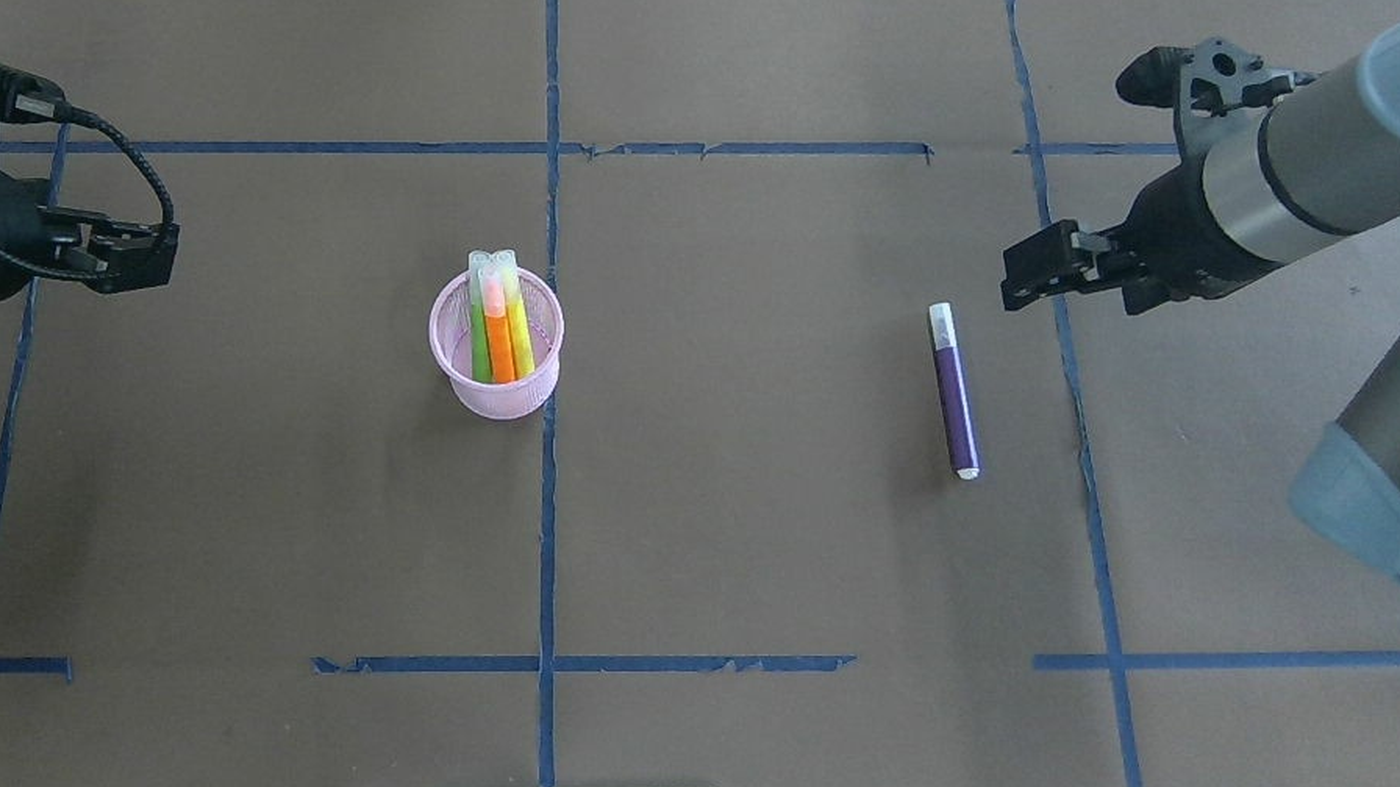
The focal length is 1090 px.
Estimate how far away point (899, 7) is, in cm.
94.7
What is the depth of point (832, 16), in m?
0.945
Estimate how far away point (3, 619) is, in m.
0.763
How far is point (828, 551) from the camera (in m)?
0.787
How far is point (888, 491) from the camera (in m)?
0.801
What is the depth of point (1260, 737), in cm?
74.5
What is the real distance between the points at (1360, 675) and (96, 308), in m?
0.954
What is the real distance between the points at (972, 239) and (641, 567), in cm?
37.1
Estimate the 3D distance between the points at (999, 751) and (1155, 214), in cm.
37.9
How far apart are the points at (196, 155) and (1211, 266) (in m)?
0.726
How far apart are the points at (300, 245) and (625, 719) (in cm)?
43.0
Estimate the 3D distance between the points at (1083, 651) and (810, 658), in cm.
19.1
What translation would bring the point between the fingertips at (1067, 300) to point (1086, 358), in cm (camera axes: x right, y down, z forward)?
5.5, 4.6, 9.1
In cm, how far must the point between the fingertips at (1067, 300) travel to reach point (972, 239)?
13.7
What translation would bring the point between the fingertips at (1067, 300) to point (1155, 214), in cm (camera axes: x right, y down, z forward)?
-1.1, -5.1, -13.3
